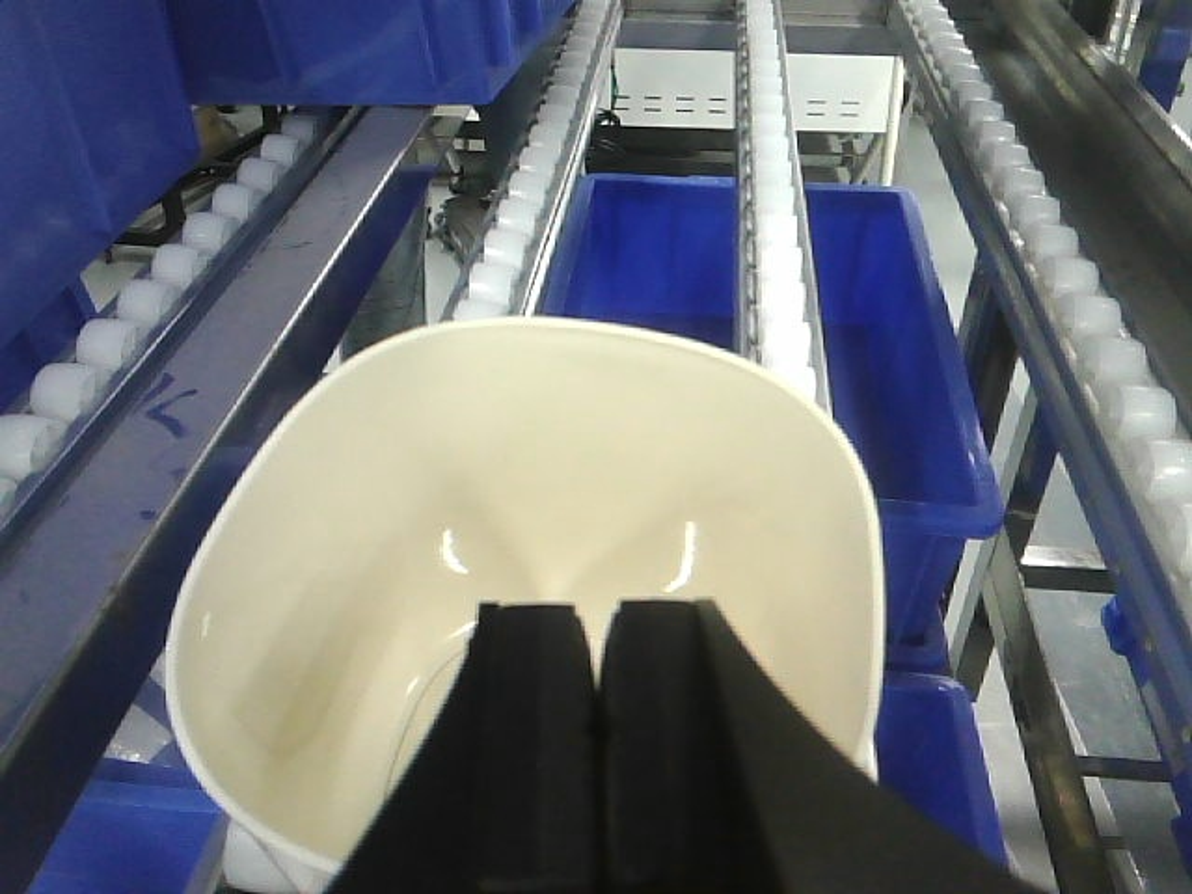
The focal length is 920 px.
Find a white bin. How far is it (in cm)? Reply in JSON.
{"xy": [541, 557], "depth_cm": 29.0}
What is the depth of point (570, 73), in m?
0.71
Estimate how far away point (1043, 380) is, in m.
0.46
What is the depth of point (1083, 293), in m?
0.48
